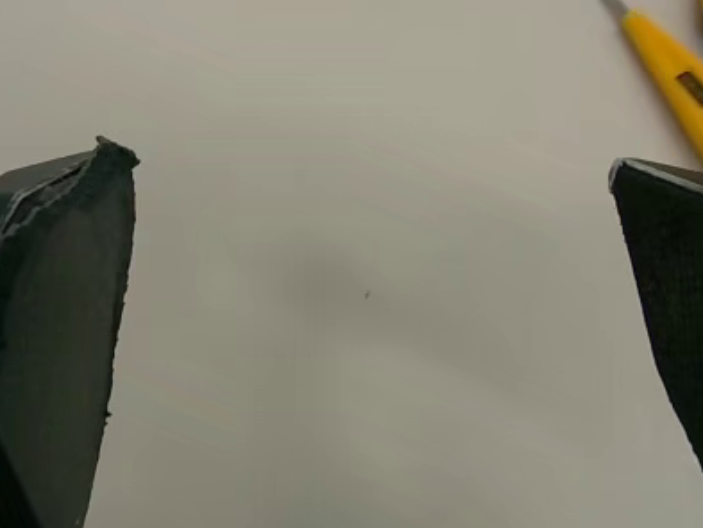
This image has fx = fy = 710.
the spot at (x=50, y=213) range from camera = 69mm
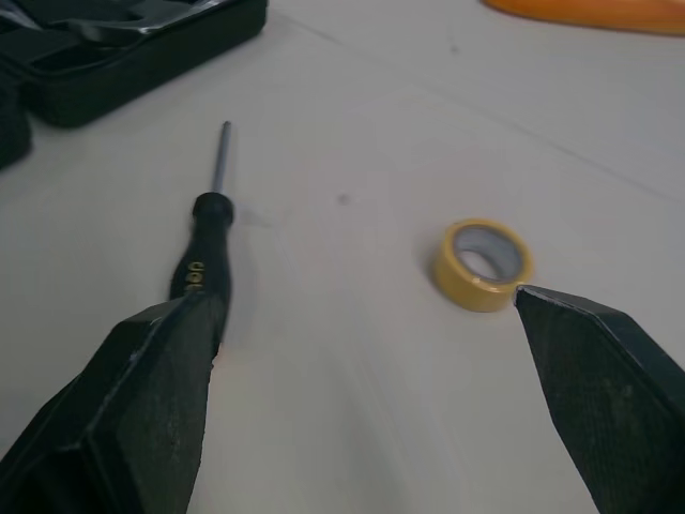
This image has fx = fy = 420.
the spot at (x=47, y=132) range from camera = 236mm
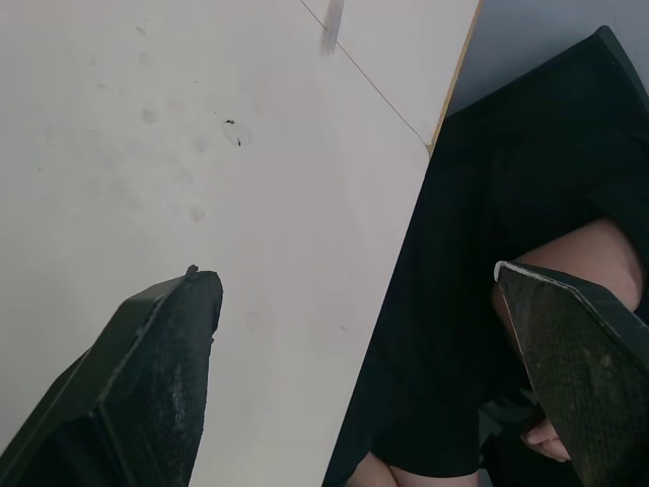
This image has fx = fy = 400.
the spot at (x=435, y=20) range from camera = 414mm
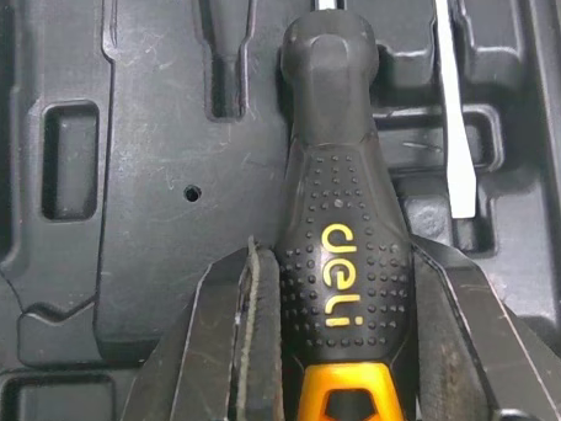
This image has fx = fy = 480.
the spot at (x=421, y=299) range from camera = 79mm
